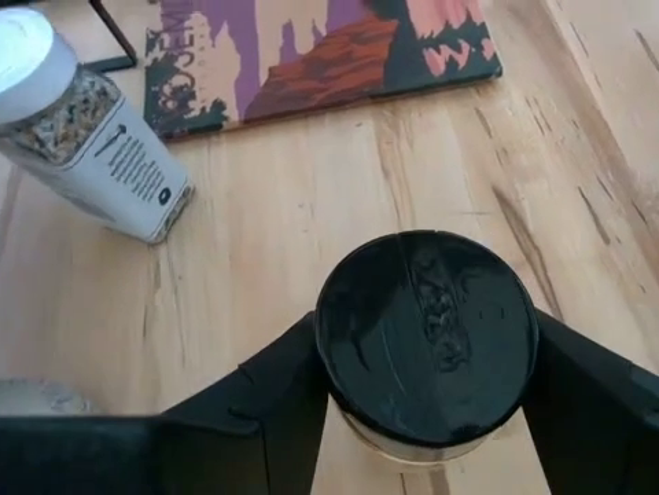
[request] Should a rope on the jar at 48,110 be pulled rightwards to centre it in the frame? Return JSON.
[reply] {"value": "yes"}
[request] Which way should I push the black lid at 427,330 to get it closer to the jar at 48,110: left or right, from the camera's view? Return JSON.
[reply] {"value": "left"}
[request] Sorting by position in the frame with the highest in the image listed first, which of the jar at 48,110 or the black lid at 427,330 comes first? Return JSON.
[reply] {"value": "the jar"}
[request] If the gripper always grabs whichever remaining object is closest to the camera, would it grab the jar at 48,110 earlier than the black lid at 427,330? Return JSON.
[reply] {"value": "no"}
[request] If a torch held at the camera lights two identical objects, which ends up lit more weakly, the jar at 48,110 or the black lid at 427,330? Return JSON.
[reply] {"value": "the jar"}
